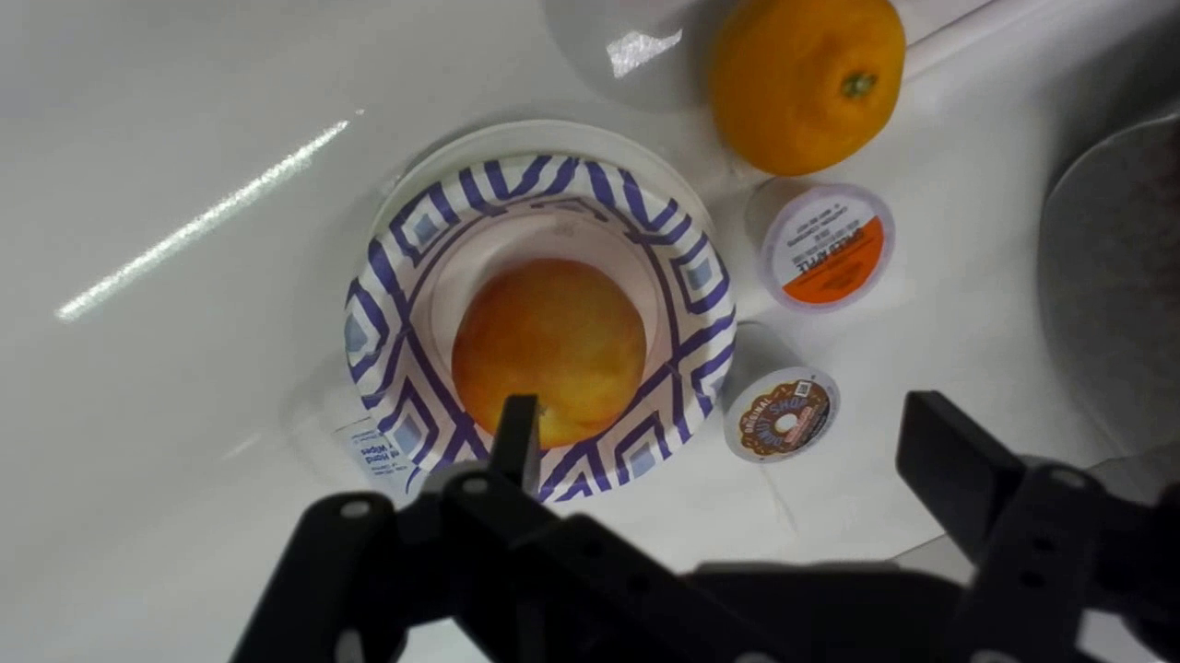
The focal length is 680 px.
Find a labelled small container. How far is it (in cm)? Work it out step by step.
Location: (825, 245)
Endpoints: (755, 241), (892, 253)
Size in the image = sqrt((892 - 755)**2 + (253 - 241)**2) = 138 px
Real size ~ 5.2 cm
Depth = focal length * real size / size in the image = 680 * 5.2 / 138 = 25.6 cm
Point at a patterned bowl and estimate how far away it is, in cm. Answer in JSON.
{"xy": [431, 254], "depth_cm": 26.3}
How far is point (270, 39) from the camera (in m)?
0.236
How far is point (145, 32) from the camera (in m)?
0.232
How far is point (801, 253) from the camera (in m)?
0.245
